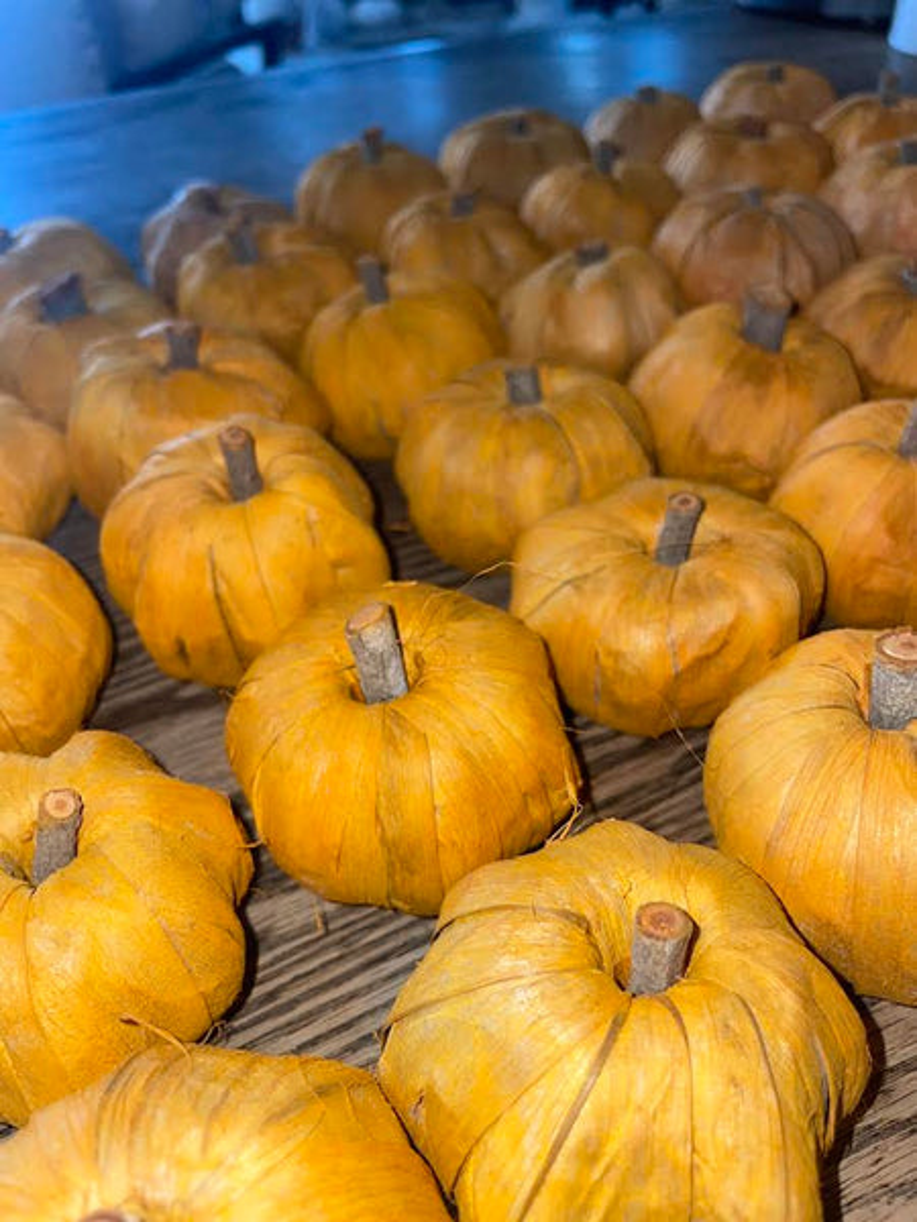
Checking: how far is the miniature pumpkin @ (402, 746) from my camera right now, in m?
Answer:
The miniature pumpkin @ (402, 746) sits about 0.427 metres away.
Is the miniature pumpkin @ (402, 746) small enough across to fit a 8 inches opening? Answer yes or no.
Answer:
yes
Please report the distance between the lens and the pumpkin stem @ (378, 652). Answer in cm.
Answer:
About 42.6 centimetres.
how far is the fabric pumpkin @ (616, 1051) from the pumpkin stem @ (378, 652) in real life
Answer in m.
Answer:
They're about 0.120 metres apart.
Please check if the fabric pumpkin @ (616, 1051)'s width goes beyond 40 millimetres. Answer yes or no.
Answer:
yes
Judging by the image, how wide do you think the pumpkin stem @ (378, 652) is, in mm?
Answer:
I'd say 12 millimetres.
